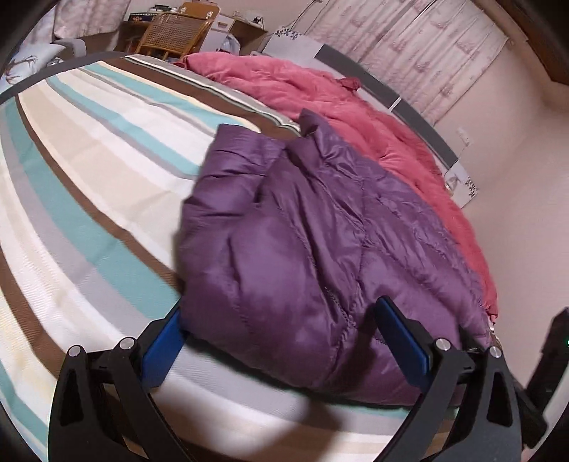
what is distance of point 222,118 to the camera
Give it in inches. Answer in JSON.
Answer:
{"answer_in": 8.5}
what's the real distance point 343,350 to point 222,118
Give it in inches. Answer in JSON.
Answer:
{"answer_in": 9.8}
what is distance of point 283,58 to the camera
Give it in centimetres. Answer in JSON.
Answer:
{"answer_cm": 161.7}
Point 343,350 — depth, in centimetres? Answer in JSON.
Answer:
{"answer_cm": 9.5}
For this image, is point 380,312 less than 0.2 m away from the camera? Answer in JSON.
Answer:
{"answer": true}
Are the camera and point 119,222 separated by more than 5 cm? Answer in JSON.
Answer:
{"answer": true}
